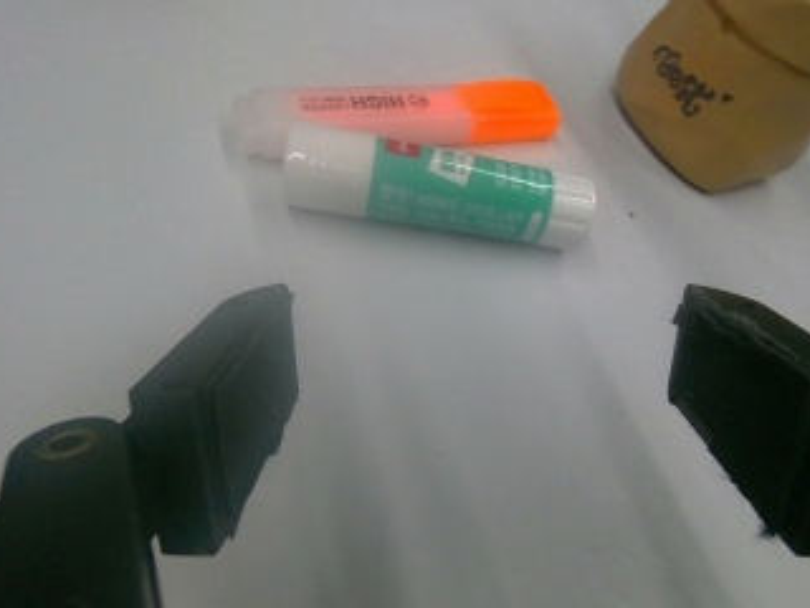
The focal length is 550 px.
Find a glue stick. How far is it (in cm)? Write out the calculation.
Pixel: (355, 173)
Edges: (284, 162), (593, 213)
Size in pixels = √((593 − 284)² + (213 − 162)²) = 313 px
Actual size ≈ 9.6 cm
Distance = focal length × actual size / size in pixels = 550 × 9.6 / 313 = 16.9 cm
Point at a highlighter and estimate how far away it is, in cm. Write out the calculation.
Pixel: (489, 110)
Edges: (231, 125), (557, 111)
Size in pixels = √((557 − 231)² + (125 − 111)²) = 326 px
Actual size ≈ 12.1 cm
Distance = focal length × actual size / size in pixels = 550 × 12.1 / 326 = 20.4 cm
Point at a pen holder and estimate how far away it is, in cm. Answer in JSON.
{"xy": [742, 69], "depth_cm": 19.0}
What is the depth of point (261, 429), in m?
0.084
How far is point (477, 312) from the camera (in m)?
0.172
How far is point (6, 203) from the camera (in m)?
0.156
